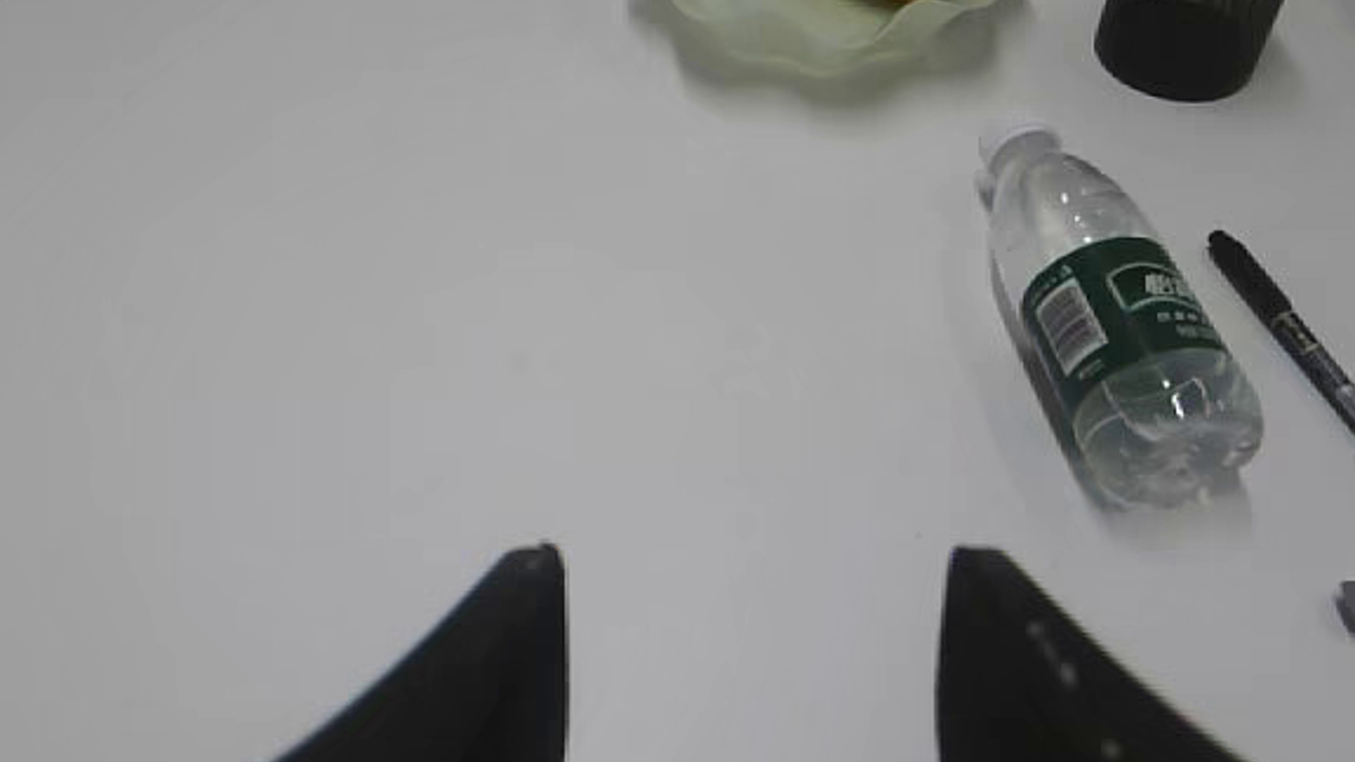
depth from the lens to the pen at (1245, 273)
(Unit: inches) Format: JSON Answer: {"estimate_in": 18.9}
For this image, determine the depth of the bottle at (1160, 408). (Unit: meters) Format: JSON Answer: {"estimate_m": 0.384}
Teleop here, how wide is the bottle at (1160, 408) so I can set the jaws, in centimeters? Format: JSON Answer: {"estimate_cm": 5.5}
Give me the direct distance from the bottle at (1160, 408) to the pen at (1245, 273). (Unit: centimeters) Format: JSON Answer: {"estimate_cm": 12.8}
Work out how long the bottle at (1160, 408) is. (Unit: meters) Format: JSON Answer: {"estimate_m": 0.163}
